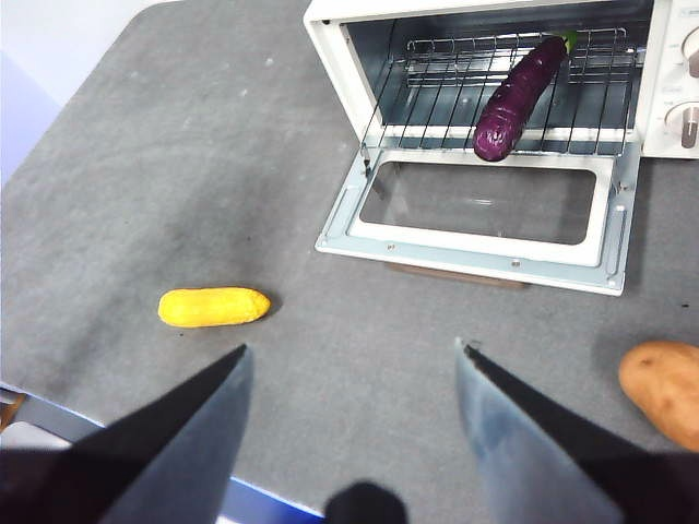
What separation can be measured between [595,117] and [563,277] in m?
0.195

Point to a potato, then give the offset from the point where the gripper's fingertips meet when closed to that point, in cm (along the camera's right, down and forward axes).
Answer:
(663,389), offset (21.3, 6.1, 22.4)

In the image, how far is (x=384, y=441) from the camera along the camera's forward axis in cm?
43.7

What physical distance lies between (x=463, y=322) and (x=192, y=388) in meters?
0.394

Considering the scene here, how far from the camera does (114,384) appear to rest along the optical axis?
56.2 centimetres

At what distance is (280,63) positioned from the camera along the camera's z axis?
76.3cm

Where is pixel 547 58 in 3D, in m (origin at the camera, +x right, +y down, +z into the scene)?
(0.177, -0.189, 0.463)

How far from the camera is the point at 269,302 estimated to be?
53.7 centimetres

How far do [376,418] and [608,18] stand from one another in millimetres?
475

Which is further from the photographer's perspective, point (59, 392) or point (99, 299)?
point (99, 299)

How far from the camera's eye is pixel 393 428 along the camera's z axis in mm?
440

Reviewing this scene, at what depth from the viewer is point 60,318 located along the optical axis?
2.105 feet

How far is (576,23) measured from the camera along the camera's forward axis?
53.4cm

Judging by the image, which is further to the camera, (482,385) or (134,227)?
(134,227)

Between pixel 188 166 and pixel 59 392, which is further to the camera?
pixel 188 166

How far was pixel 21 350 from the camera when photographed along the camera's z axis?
0.635 m

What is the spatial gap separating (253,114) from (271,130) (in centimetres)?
5.2

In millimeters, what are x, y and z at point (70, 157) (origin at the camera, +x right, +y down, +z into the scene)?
(-476, -170, 819)
